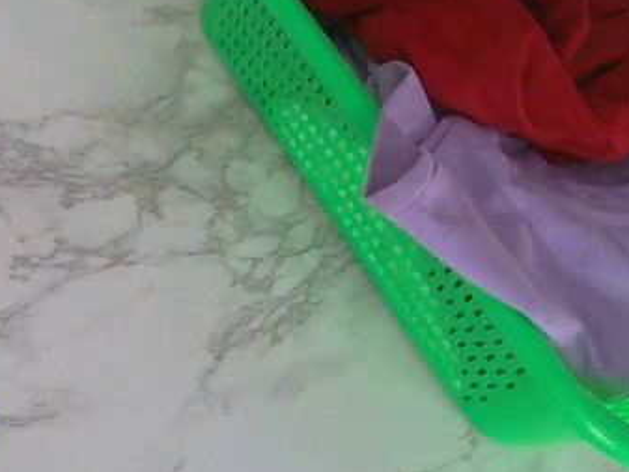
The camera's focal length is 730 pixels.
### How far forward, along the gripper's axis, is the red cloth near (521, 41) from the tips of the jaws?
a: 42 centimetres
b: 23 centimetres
b: 23 centimetres

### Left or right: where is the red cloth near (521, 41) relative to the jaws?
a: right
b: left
a: right

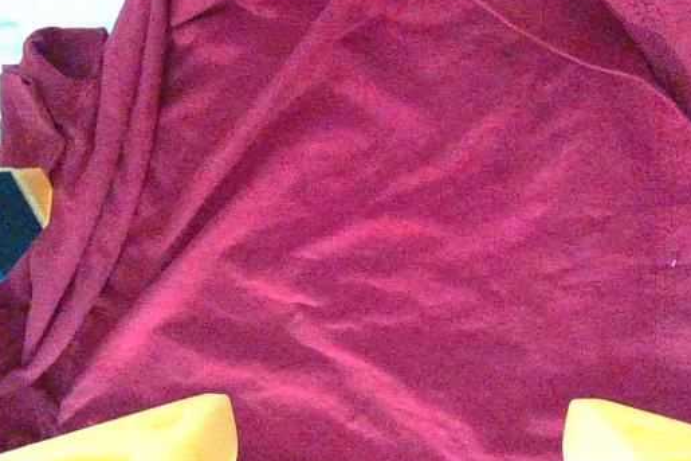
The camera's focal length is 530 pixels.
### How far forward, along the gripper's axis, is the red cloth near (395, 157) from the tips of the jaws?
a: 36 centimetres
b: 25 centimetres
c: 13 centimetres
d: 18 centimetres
d: 18 centimetres

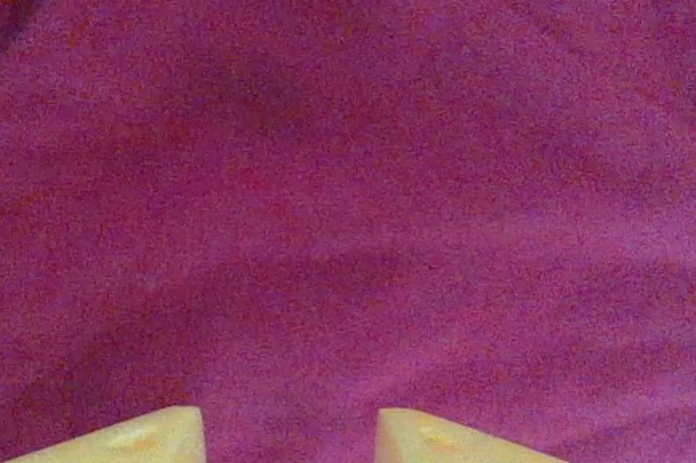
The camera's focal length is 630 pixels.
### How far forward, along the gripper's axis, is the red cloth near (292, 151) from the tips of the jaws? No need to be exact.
2 centimetres

